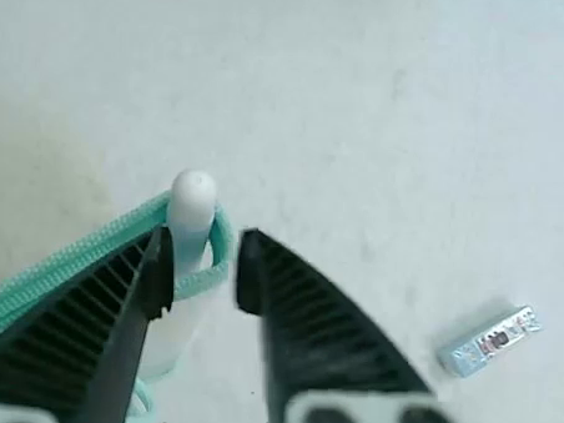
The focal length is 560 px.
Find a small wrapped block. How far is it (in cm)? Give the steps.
Position in the image: (494, 340)
Endpoints: (444, 367), (535, 318)
Span in pixels = √((535 - 444)² + (367 - 318)²) = 103 px
Real span ≈ 6.7 cm
Distance = focal length · real span / span in pixels = 560 · 6.7 / 103 = 36.4 cm
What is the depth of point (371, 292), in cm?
35.4
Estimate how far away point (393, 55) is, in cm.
41.5
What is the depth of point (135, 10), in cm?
42.1
